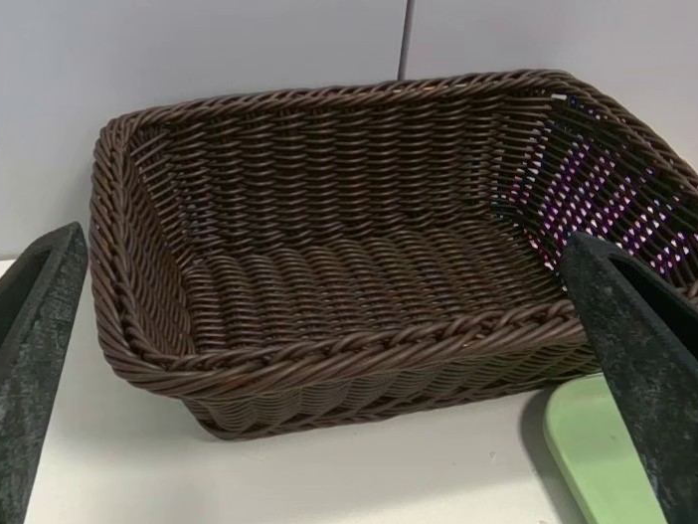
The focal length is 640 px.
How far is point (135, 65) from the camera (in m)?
0.360
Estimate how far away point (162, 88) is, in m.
0.371
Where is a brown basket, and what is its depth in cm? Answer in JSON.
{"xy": [333, 224], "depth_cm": 42.3}
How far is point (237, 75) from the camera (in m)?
0.371
